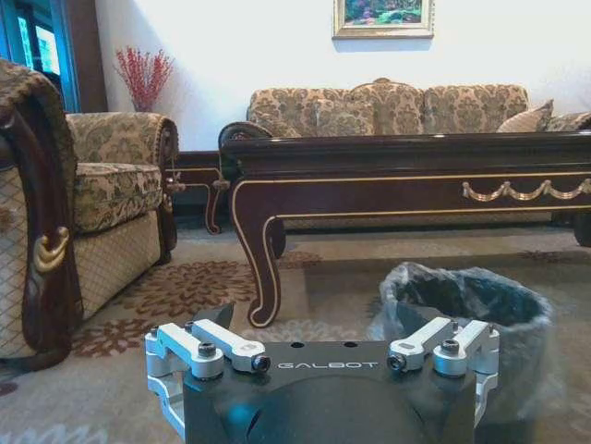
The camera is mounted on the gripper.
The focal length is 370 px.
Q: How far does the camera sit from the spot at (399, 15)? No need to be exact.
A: 2.8 metres from the camera.
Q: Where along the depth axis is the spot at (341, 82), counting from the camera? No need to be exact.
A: 2.9 metres, roughly.
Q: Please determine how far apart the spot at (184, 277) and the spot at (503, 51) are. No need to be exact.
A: Roughly 3.0 metres in a straight line.
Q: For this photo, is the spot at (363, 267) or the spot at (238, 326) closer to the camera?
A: That would be the spot at (238, 326).
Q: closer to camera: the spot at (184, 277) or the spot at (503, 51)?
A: Should be the spot at (184, 277).
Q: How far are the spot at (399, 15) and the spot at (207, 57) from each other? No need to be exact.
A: My estimate is 1.5 metres.
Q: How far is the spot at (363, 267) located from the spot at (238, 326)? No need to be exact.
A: They're about 0.7 metres apart.
